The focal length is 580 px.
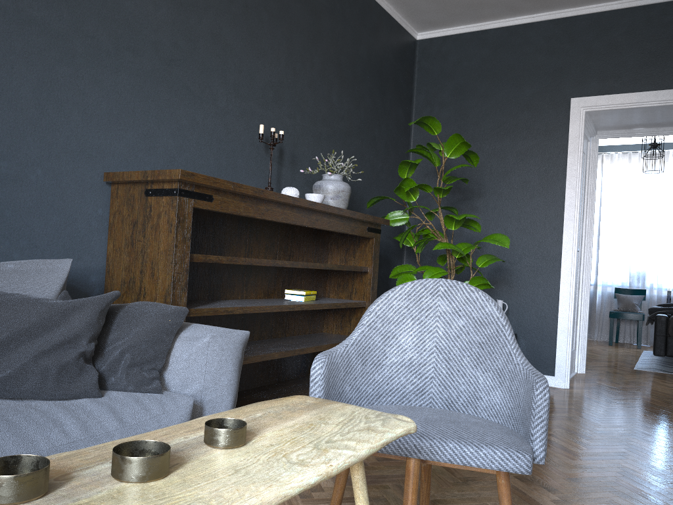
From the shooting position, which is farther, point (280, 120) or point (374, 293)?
point (374, 293)

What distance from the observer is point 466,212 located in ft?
16.5

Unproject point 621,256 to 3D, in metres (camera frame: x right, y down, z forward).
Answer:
(4.16, -0.08, 8.51)

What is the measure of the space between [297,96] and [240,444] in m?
3.16

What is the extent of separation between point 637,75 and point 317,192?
2.71 meters

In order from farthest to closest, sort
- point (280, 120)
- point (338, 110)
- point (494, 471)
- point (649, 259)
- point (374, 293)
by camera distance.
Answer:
point (649, 259), point (338, 110), point (374, 293), point (280, 120), point (494, 471)

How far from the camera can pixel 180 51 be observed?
2.86 metres

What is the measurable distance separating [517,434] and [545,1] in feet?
13.3

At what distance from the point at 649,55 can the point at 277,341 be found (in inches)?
137

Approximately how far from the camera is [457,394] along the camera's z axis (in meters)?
1.81

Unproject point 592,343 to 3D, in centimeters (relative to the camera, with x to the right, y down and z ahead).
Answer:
(356, 114, 811)

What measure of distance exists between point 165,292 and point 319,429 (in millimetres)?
1501

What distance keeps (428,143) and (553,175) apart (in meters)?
1.13

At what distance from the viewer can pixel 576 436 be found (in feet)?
10.3

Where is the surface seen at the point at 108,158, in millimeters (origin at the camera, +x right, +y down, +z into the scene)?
(-991, -449, 2528)

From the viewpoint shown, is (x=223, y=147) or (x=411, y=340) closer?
(x=411, y=340)

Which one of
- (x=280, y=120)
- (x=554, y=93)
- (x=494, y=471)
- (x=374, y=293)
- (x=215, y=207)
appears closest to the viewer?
(x=494, y=471)

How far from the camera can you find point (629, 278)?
27.6ft

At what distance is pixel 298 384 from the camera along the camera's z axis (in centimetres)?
362

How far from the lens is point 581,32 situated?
461cm

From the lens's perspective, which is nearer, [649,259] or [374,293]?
[374,293]

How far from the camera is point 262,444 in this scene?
0.89 metres

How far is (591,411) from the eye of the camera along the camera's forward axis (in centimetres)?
378
